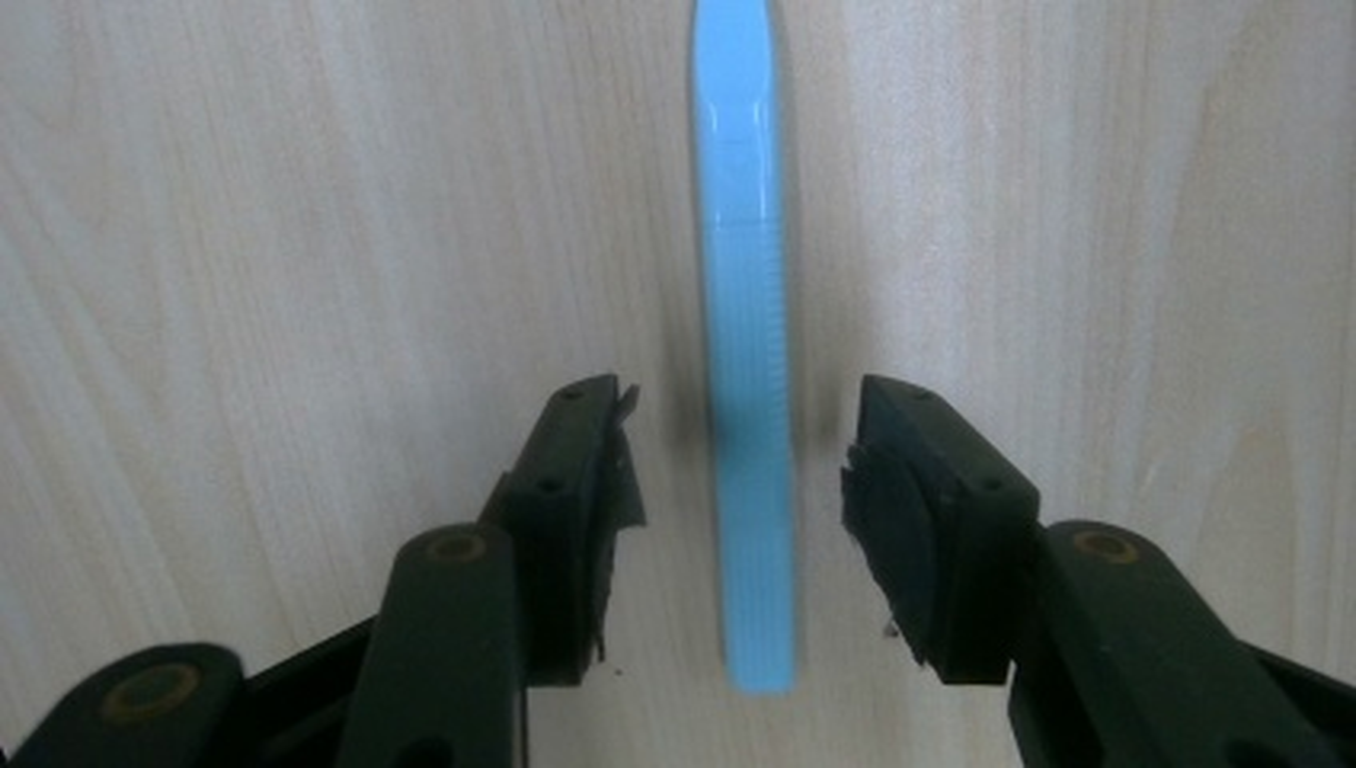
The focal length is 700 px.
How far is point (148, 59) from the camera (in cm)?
11.1
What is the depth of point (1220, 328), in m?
0.116
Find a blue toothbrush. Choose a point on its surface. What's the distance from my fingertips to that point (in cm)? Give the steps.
Where the fingertips would meet: at (731, 424), depth: about 11.2 cm
Blue toothbrush: at (730, 40), depth: about 10.6 cm
Ahead = object depth - fingertip depth = 10.6 - 11.2 = -0.6 cm
Right of the fingertips: about -0.1 cm
Down from the fingertips: about -5.9 cm
Distance = sqrt(ahead^2 + right^2 + down^2) = sqrt((-0.6)^2 + (-0.1)^2 + (-5.9)^2) = 5.9 cm
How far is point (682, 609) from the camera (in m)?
0.138
